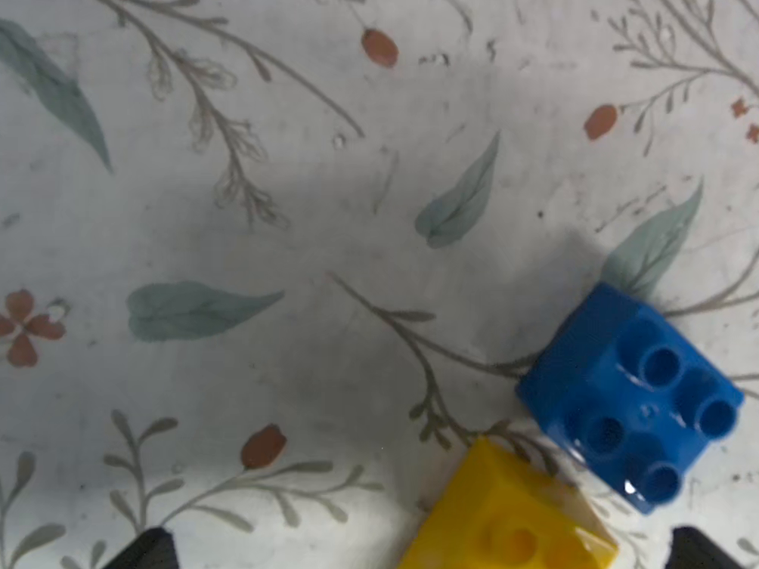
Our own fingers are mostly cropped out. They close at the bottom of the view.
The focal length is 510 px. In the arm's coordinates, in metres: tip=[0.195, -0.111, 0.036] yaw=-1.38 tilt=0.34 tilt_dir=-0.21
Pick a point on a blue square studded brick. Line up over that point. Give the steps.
Blue square studded brick: pixel (622, 392)
Going straight down, the gripper lands at: (401, 479)
Offset right in the picture: about 0.042 m
Offset up in the picture: about 0.026 m
Picture right, in the arm's axes = (cos(yaw), sin(yaw)) = (cos(-1.38), sin(-1.38)) = (0.190, -0.982)
Picture up, in the arm's axes = (-sin(yaw), cos(yaw)) = (0.982, 0.190)
Move = offset right * picture right + offset up * picture up = 0.042 * (0.190, -0.982) + 0.026 * (0.982, 0.190) = (0.034, -0.036) m
Target = tip + move = (0.195, -0.111) + (0.034, -0.036) = (0.229, -0.147) m
Length of the move = sqrt(0.034^2 + (-0.036)^2) = 0.050 m
Lined up before moving (within 0.02 m)? 0.050 >= 0.02, so no
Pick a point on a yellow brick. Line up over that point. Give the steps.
Yellow brick: pixel (511, 553)
Going straight down, the gripper lands at: (401, 479)
Offset right in the picture: about 0.021 m
Offset up in the picture: about -0.007 m
Picture right, in the arm's axes = (cos(yaw), sin(yaw)) = (cos(-1.38), sin(-1.38)) = (0.190, -0.982)
Picture up, in the arm's axes = (-sin(yaw), cos(yaw)) = (0.982, 0.190)
Move = offset right * picture right + offset up * picture up = 0.021 * (0.190, -0.982) + (-0.007) * (0.982, 0.190) = (-0.003, -0.022) m
Target = tip + move = (0.195, -0.111) + (-0.003, -0.022) = (0.192, -0.133) m
Length of the move = sqrt((-0.003)^2 + (-0.022)^2) = 0.022 m
Lined up before moving (within 0.02 m)? 0.022 >= 0.02, so no
